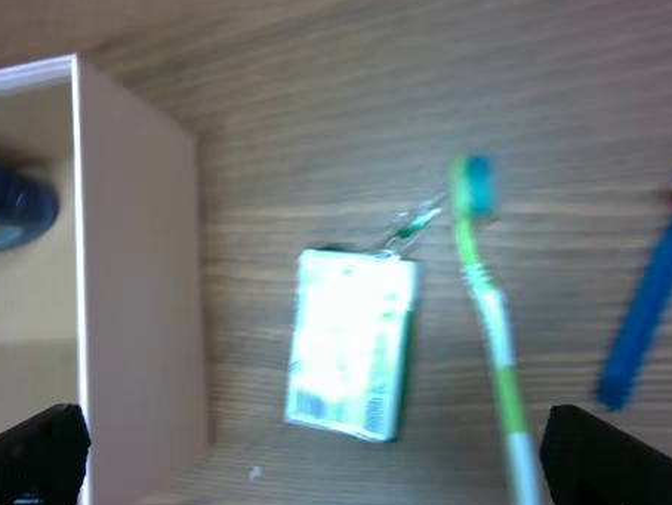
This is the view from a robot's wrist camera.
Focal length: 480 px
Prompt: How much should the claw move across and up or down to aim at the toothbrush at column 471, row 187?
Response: right: 8.0 cm, then up: 0.3 cm

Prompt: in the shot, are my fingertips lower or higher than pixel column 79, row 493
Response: higher

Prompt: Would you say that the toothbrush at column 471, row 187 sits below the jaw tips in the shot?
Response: no

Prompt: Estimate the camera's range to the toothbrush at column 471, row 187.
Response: roughly 23.9 cm

